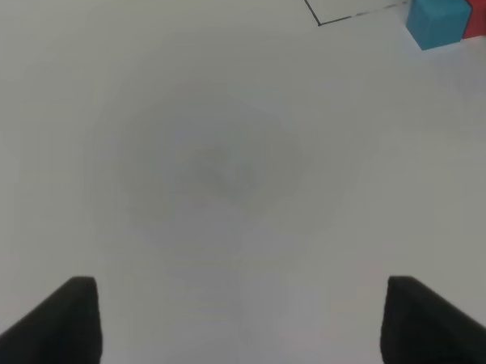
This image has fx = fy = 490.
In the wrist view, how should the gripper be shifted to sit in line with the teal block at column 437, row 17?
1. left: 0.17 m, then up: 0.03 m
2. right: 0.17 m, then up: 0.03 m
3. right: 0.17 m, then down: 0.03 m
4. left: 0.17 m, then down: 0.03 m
2
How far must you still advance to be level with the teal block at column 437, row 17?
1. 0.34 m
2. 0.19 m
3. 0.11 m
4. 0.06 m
1
